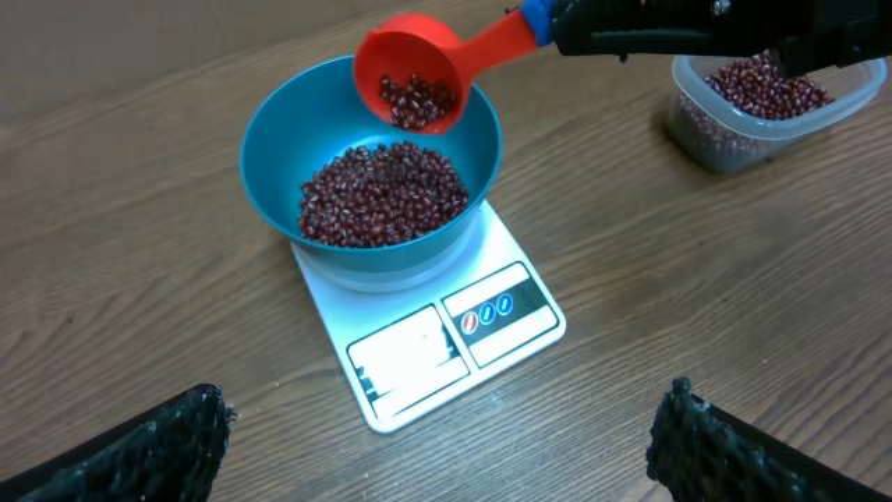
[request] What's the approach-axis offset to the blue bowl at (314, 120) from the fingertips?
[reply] 11 in
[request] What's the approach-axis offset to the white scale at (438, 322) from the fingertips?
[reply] 8 in
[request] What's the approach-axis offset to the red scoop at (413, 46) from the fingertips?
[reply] 7 in
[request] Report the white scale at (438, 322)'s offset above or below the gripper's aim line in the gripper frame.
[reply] 4 in down
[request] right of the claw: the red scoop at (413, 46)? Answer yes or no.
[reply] no
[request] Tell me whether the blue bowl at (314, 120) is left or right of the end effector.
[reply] left
